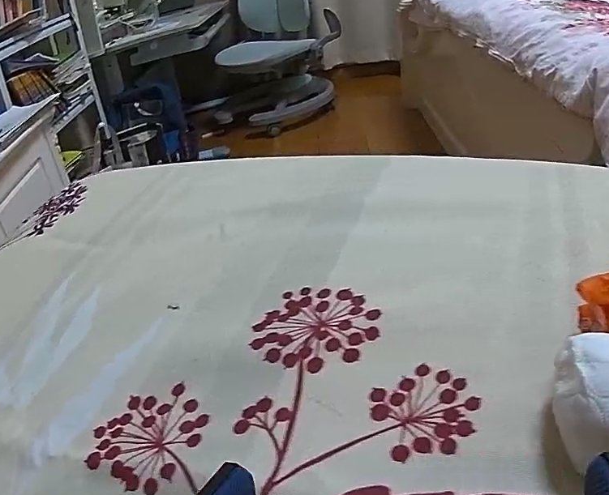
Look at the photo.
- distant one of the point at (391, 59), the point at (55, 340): point at (391, 59)
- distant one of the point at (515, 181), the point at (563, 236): point at (515, 181)
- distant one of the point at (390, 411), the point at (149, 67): point at (149, 67)
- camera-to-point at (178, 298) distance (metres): 0.254
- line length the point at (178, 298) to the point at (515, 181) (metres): 0.210
